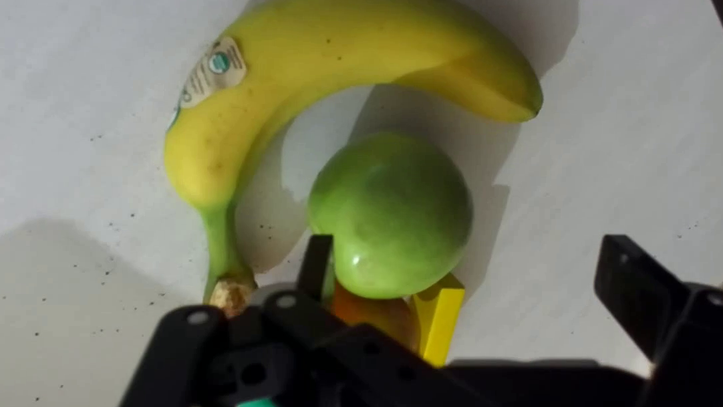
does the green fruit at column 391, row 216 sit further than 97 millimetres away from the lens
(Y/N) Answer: Y.
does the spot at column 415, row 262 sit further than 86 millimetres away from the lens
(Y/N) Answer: Y.
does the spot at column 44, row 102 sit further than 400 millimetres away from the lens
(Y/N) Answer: N.
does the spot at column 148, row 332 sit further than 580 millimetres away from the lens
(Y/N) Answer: N.
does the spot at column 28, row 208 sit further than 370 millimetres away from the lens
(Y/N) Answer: N.
